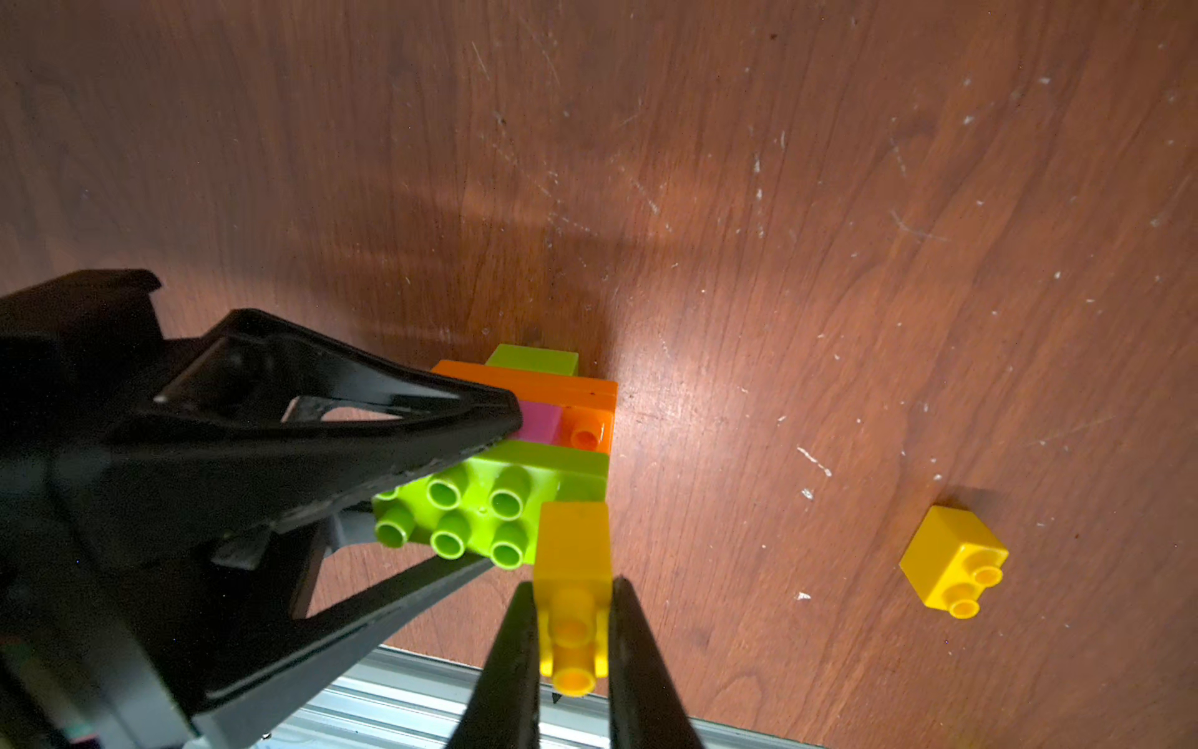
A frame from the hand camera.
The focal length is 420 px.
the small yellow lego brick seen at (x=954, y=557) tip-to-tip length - 3.6 cm
